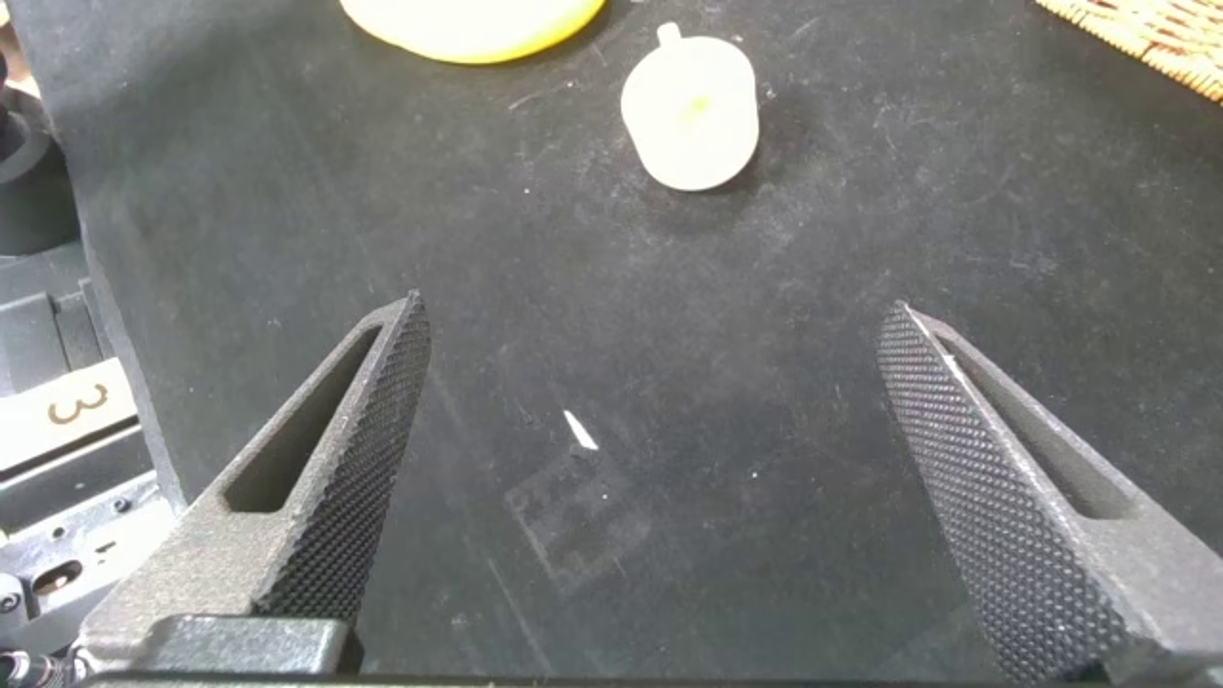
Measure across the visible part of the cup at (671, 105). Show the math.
Physical size ~ 6.3 cm
Edge pixels: (621, 89), (759, 135)
Size in the image = sqrt((759 - 621)**2 + (135 - 89)**2) = 145 px
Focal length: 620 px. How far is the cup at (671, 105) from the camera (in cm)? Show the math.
Distance from the camera = focal length * physical size / size in the image = 620 * 6.3 / 145 = 26.9 cm
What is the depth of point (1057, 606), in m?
0.08
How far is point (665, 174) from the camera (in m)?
0.28
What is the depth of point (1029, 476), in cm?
8.7
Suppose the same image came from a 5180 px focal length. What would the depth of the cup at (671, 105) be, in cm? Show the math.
Distance from the camera = focal length * physical size / size in the image = 5180 * 6.3 / 145 = 225.1 cm
